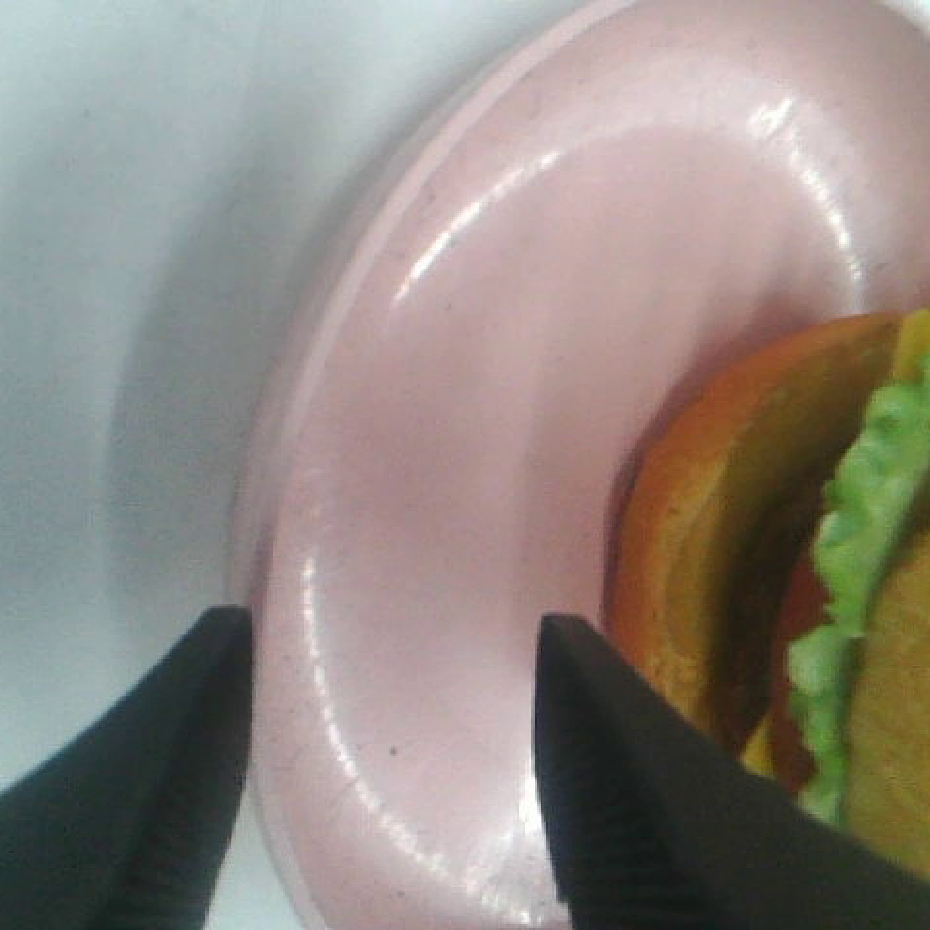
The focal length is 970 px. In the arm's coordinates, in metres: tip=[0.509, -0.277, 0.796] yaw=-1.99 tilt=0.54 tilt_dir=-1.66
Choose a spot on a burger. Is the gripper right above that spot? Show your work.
Burger: pixel (841, 603)
Where the gripper would land: (294, 596)
Gap right in the picture ≈ 0.075 m
Gap up in the picture ≈ -0.001 m
Picture right, in the arm's axes = (cos(yaw), sin(yaw)) = (cos(-1.99), sin(-1.99)) = (-0.407, -0.913)
Picture up, in the arm's axes = (-sin(yaw), cos(yaw)) = (0.913, -0.407)
Move = gap right * picture right + gap up * picture up = 0.075 * (-0.407, -0.913) + (-0.001) * (0.913, -0.407) = (-0.031, -0.068) m
Target = tip + move = (0.509, -0.277) + (-0.031, -0.068) = (0.478, -0.345) m
Distance to move = sqrt((-0.031)^2 + (-0.068)^2) = 0.075 m
Lined up (within 0.02 m)? 0.075 >= 0.02, so no
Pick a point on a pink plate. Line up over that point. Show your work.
Pink plate: pixel (502, 446)
Where the gripper would land: (294, 596)
Gap right in the picture ≈ 0.039 m
Gap up in the picture ≈ 0.020 m
Picture right, in the arm's axes = (cos(yaw), sin(yaw)) = (cos(-1.99), sin(-1.99)) = (-0.407, -0.913)
Picture up, in the arm's axes = (-sin(yaw), cos(yaw)) = (0.913, -0.407)
Move = gap right * picture right + gap up * picture up = 0.039 * (-0.407, -0.913) + 0.020 * (0.913, -0.407) = (0.002, -0.044) m
Target = tip + move = (0.509, -0.277) + (0.002, -0.044) = (0.511, -0.321) m
Distance to move = sqrt(0.002^2 + (-0.044)^2) = 0.044 m
Already lined up (within 0.02 m)? 0.044 >= 0.02, so no
